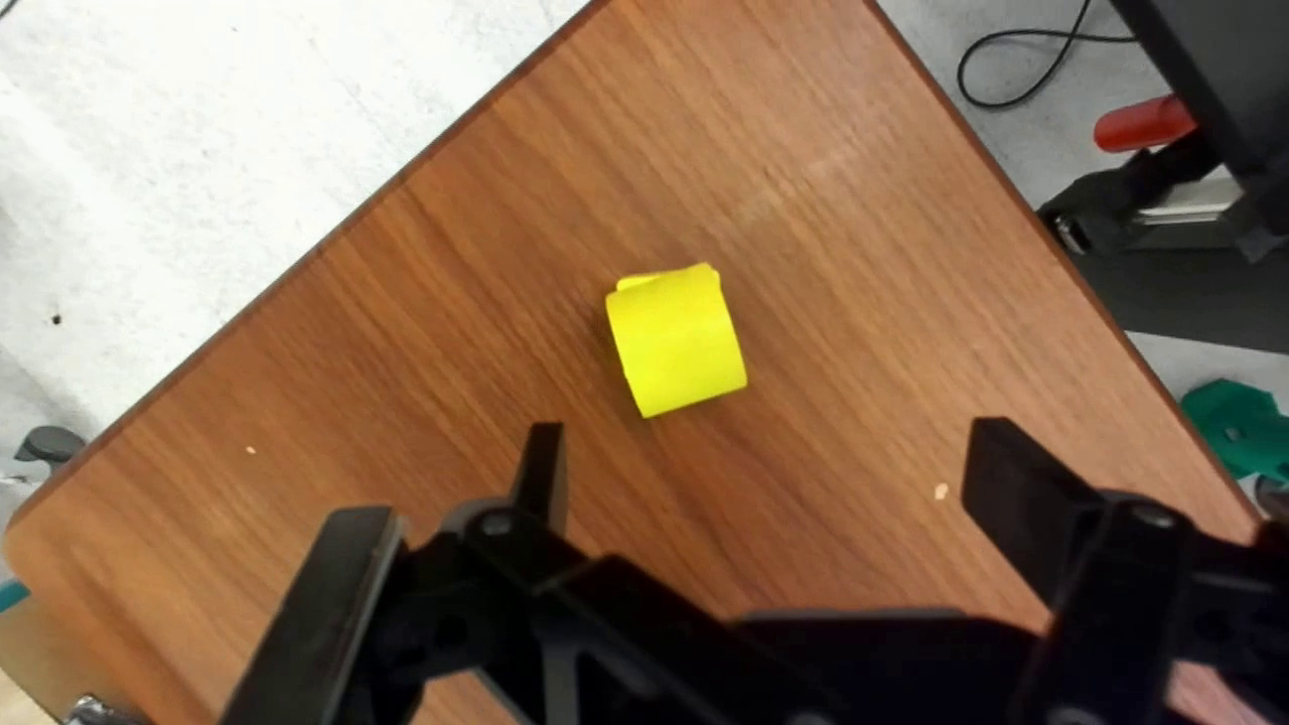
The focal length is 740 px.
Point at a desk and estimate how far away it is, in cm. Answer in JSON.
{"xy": [434, 332], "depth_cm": 23.8}
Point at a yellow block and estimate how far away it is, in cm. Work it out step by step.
Pixel: (677, 340)
Opposite edges: (656, 273), (694, 403)
Span in the image = sqrt((694 - 656)^2 + (403 - 273)^2) = 135 px
Actual span: about 3.6 cm
Depth = focal length * actual span / span in the image = 740 * 3.6 / 135 = 19.7 cm
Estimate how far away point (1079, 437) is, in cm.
23.6
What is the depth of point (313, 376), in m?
0.24
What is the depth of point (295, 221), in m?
0.96
